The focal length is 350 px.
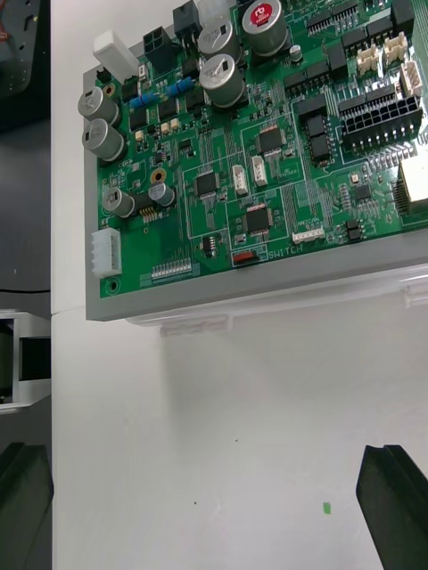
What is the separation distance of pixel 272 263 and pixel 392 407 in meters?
0.183

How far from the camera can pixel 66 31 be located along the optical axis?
500 mm

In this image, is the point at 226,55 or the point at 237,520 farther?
the point at 237,520

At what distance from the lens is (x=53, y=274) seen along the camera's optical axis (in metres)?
0.421

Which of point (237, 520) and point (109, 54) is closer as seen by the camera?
point (109, 54)

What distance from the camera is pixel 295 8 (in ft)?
0.536

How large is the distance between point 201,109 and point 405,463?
16.8 centimetres

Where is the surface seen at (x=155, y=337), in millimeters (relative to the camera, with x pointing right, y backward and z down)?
(-53, -349, 51)

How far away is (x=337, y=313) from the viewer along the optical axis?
0.929 ft

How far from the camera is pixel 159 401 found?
33.5 cm

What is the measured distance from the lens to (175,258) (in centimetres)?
16.9

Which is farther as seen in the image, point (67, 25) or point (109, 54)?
point (67, 25)

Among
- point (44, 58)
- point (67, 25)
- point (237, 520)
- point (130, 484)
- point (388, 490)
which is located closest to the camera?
point (388, 490)

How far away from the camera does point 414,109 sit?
12.8cm

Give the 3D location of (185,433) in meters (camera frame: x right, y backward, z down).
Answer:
(-0.022, -0.320, 0.135)

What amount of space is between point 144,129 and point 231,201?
7.1 centimetres

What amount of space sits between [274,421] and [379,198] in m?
0.214

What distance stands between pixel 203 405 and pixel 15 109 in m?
1.709

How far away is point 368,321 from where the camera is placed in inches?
10.75

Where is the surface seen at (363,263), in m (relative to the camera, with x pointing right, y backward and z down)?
(0.059, -0.133, -0.009)

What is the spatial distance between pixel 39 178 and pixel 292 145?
1638 millimetres

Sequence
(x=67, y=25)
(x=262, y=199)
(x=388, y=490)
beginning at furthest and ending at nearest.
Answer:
(x=67, y=25)
(x=262, y=199)
(x=388, y=490)

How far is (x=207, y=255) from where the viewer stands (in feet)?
0.527
